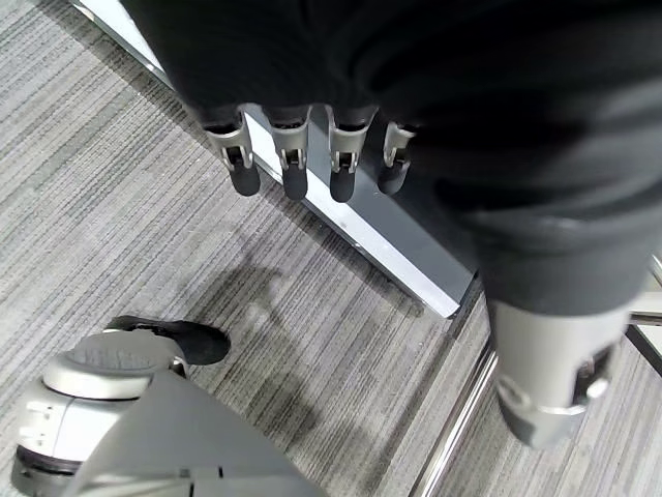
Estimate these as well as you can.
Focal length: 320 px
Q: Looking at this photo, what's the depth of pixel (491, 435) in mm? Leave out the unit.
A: 761
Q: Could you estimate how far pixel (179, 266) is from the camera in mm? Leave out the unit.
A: 560
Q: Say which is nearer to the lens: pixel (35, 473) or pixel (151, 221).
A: pixel (35, 473)
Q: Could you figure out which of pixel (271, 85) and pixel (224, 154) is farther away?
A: pixel (224, 154)
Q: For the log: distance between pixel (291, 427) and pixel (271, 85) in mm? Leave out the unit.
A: 639
